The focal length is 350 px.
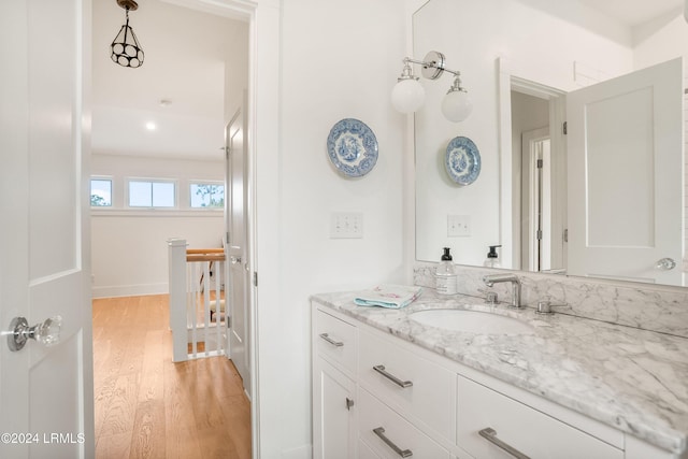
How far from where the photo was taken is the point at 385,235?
1.74 metres

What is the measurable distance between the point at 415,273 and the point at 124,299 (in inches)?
216

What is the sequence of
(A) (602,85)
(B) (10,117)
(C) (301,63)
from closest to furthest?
(B) (10,117)
(A) (602,85)
(C) (301,63)

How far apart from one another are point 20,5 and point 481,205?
1.55 metres

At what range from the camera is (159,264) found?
5.98 m

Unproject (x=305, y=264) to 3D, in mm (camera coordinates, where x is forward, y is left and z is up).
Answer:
(1548, 170, -158)

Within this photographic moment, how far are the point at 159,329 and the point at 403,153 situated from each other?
355 cm

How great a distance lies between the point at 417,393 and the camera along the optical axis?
91 cm

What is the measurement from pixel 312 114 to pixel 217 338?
2.38 meters

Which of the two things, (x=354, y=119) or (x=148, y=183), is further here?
(x=148, y=183)

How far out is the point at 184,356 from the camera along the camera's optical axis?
9.67ft

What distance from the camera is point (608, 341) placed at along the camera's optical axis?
841 millimetres

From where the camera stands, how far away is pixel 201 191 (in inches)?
253

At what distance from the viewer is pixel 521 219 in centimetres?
135

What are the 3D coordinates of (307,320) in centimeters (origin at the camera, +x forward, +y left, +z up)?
(155, 16, -41)

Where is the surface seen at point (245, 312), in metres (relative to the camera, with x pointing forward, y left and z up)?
(2.31, 0.65, -0.55)

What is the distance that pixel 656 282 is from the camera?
94 centimetres

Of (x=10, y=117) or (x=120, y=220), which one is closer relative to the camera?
(x=10, y=117)

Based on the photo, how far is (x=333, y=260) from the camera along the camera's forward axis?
1.61 m

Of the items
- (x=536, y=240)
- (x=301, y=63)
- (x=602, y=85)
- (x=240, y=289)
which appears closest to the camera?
(x=602, y=85)

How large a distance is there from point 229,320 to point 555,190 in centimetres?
261

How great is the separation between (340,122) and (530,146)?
2.61 ft

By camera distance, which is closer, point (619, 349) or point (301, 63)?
point (619, 349)
